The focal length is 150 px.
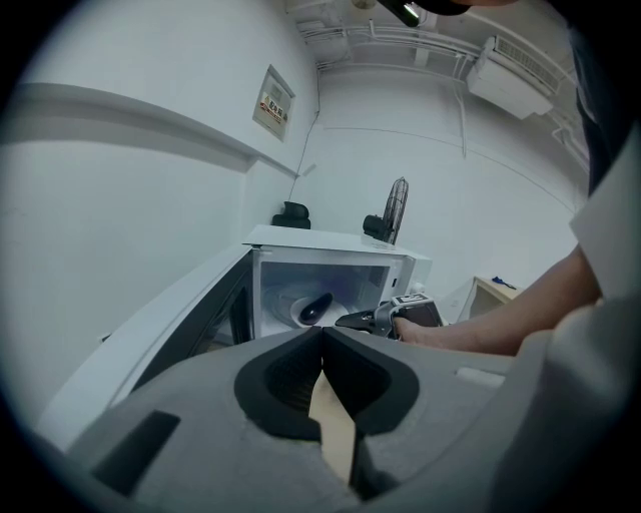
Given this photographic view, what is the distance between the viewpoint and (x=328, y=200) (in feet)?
5.37

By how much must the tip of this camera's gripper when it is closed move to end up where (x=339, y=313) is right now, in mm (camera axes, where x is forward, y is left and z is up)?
(312, -47, -119)

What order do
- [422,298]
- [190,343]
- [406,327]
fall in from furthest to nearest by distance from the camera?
[422,298], [406,327], [190,343]

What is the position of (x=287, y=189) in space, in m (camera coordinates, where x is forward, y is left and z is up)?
(1.521, 0.342, 0.685)

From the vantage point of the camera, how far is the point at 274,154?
110.3cm

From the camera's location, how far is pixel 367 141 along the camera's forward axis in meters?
1.38

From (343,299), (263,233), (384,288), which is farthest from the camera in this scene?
(343,299)

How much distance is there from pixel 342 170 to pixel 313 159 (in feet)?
1.13

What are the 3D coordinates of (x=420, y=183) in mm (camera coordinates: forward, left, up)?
(1325, -1038, 732)

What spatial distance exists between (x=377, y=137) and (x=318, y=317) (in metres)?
1.83

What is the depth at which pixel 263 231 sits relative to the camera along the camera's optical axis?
0.34 metres

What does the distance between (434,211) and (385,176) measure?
63.7 cm

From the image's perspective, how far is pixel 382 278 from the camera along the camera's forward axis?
1.204 ft

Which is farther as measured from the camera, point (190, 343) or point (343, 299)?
point (343, 299)

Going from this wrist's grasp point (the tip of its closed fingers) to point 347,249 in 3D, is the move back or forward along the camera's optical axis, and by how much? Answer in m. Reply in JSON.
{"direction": "forward", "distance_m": 0.172}

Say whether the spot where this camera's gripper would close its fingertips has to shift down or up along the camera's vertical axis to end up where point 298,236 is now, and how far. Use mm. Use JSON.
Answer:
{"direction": "up", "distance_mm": 94}

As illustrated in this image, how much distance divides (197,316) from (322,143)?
6.395 feet

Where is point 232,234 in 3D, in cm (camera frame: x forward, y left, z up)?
(112.0, 70.4, 15.5)

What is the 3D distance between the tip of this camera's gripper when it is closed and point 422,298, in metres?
0.21

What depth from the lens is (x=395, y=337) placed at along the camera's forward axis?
200 millimetres

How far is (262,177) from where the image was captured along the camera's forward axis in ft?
3.71

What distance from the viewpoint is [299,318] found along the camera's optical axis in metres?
0.36

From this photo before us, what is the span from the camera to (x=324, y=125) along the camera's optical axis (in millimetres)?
1460

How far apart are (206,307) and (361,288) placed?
41.2cm

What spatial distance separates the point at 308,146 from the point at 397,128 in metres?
1.00

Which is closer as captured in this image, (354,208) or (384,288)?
(384,288)
